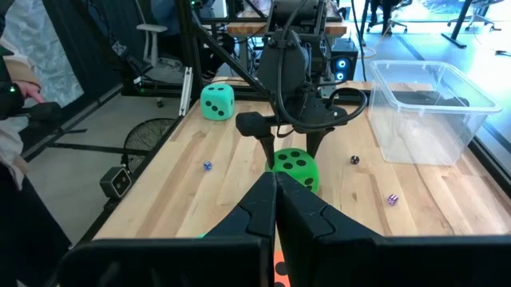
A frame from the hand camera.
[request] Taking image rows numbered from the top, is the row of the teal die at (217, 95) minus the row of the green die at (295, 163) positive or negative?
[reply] negative
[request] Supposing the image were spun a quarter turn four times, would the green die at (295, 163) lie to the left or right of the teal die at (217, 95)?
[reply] right
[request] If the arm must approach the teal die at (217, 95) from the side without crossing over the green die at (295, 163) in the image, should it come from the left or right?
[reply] left
